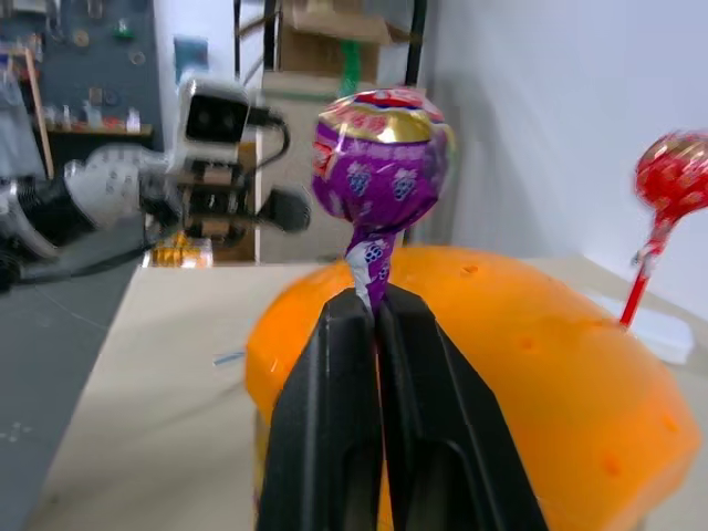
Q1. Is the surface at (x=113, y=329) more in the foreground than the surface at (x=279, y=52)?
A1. yep

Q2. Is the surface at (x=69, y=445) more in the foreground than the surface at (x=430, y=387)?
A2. nope

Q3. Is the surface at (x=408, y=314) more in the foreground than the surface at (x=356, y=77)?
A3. yep

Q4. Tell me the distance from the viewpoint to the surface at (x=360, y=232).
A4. approx. 3.6 in

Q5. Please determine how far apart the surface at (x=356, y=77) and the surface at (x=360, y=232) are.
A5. approx. 40.5 in

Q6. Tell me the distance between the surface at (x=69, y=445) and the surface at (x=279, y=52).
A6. approx. 35.9 in

